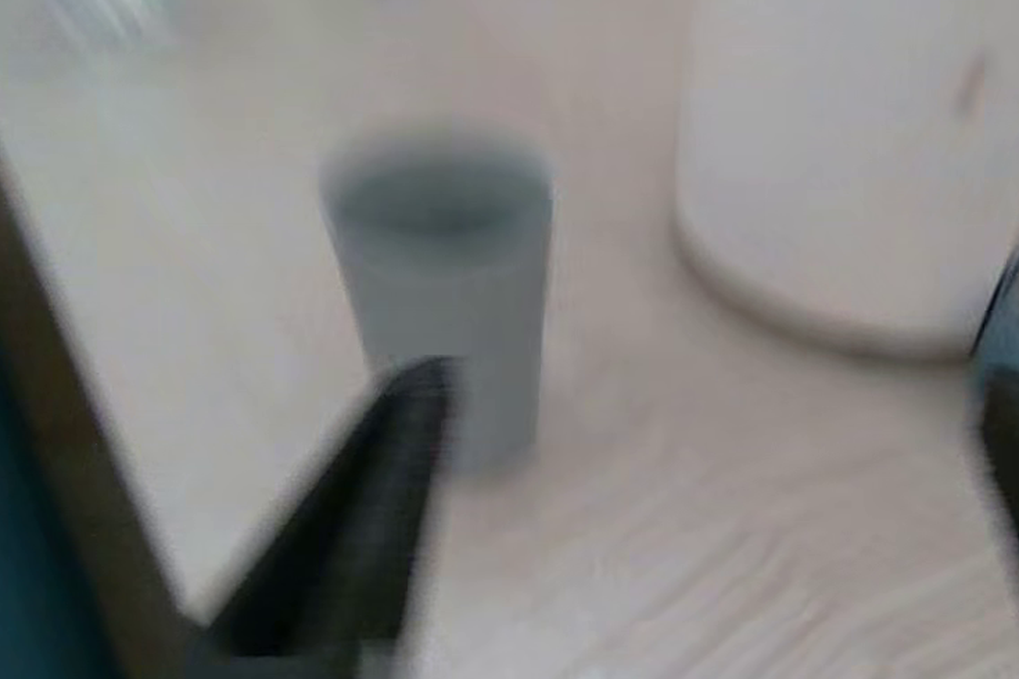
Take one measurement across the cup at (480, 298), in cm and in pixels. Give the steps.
Real span ≈ 6.8 cm
Edges: (356, 321), (548, 286)
Span in pixels = √((548 - 356)² + (321 - 286)²) = 195 px
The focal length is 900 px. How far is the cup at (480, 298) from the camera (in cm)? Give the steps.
Distance = focal length · real span / span in pixels = 900 · 6.8 / 195 = 31.4 cm
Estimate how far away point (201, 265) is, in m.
0.45
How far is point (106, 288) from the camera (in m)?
0.43
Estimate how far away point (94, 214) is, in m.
0.47
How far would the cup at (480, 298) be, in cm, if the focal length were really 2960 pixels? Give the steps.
Distance = focal length · real span / span in pixels = 2960 · 6.8 / 195 = 103.2 cm
